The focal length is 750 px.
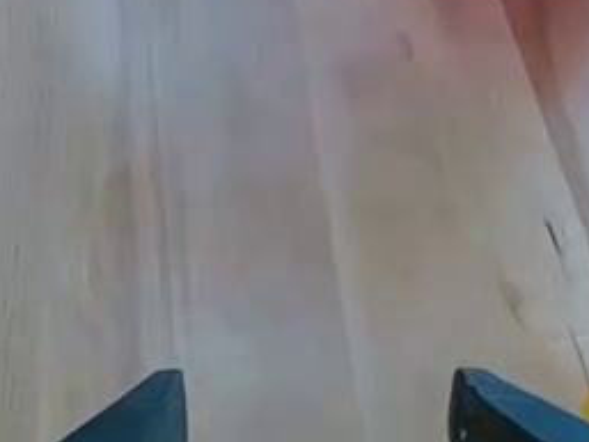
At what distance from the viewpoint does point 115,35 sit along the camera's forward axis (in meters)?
0.286

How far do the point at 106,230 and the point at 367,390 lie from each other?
9.6cm

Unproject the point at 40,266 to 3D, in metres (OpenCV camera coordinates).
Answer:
(-0.078, 0.014, 0.226)

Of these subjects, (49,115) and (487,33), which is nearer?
(49,115)

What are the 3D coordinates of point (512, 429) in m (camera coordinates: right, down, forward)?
(0.025, 0.024, 0.084)

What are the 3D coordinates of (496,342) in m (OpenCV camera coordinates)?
(0.062, 0.038, 0.230)

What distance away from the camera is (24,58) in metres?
0.274

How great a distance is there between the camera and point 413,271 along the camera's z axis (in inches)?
9.49

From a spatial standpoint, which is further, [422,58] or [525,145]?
[422,58]

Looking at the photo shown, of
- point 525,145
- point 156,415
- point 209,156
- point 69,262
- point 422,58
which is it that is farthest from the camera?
point 422,58

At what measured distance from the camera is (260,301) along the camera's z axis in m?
0.228

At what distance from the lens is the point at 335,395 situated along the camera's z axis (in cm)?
21.4

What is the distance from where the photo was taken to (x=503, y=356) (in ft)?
0.746

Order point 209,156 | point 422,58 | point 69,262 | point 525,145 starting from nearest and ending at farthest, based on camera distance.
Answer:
1. point 69,262
2. point 209,156
3. point 525,145
4. point 422,58

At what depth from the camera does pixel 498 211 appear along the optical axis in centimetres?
25.9

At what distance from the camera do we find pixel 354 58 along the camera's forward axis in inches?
11.57

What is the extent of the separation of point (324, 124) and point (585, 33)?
0.126 meters

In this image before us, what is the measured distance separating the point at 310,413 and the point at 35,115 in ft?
0.463

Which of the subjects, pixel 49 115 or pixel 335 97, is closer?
pixel 49 115

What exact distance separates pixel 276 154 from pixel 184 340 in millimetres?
78

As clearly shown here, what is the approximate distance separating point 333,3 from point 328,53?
0.030 m

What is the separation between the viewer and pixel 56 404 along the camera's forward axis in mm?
202

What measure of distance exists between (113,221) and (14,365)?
2.21 inches
